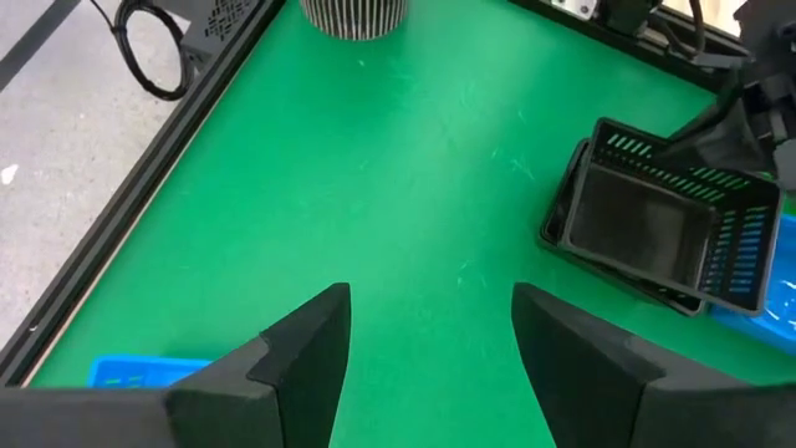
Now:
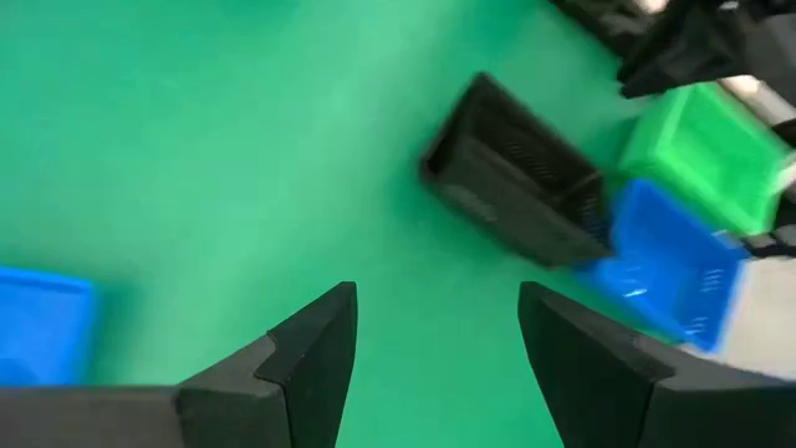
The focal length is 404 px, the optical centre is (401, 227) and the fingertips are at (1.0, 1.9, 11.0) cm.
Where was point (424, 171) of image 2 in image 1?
[543, 235]
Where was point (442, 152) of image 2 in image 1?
[559, 212]
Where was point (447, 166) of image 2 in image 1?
[564, 222]
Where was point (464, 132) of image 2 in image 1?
[579, 180]
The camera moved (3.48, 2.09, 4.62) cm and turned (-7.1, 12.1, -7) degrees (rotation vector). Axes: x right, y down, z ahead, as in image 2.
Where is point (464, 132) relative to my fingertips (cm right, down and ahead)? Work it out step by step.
In image 1: (579, 180)
Lens distortion: small
Without the rotation = (579, 180) rotated by (7.1, -12.1, 7) degrees = (494, 149)
Parallax in x = 494 - 464 = 30 px
Pixels from centre = 494 - 401 = 93 px
Depth = (focal length × move right - pixels from centre × move ahead) / parallax = (404 × 3.48 - 93 × 4.62) / 30 = (1405.92 - 429.66) / 30 = 976.26 / 30 = 32.5 cm
Right of the camera = (x - centre x) × depth / focal length = (464 - 401) × 32.5 / 404 = 5.1 cm
Down from the camera = (y - centre y) × depth / focal length = (132 - 227) × 32.5 / 404 = -7.6 cm
From the fingertips = (right, down, depth) - fingertips = (5.1, -7.6, 32.5) - (1.0, 1.9, 11.0) = (4.1, -9.5, 21.5) cm
If I closed now, would that point be between the fingertips? no
